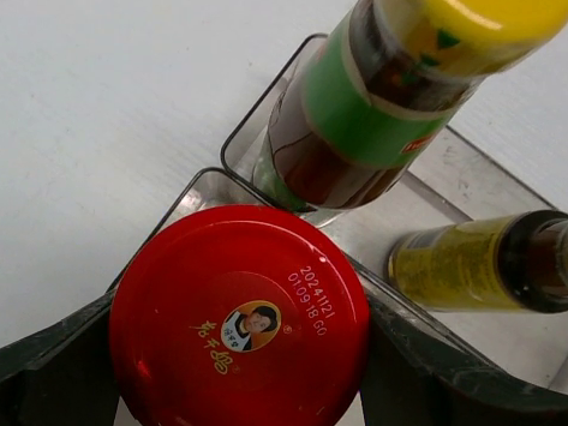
Right now, the red-lidded jar at [239, 316] is 36 millimeters from the gripper tips.
The yellow-capped green-labelled bottle at [440, 23] sits 97 millimeters from the gripper's fingertips.
